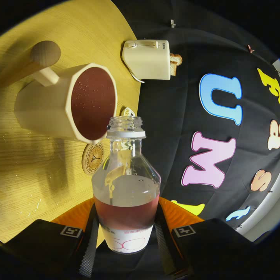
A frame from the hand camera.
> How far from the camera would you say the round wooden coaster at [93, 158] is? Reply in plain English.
The depth is 24.4 cm.
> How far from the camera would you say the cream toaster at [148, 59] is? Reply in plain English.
Roughly 32.4 cm.
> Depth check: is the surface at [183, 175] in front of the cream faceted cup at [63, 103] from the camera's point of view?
no
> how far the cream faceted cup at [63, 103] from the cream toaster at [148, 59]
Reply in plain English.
roughly 38.5 cm
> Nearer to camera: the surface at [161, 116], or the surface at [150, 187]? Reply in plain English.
Closer: the surface at [150, 187]
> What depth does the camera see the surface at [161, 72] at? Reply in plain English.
Depth: 40.4 cm.
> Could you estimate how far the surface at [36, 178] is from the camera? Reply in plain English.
Estimated at 12.4 cm.
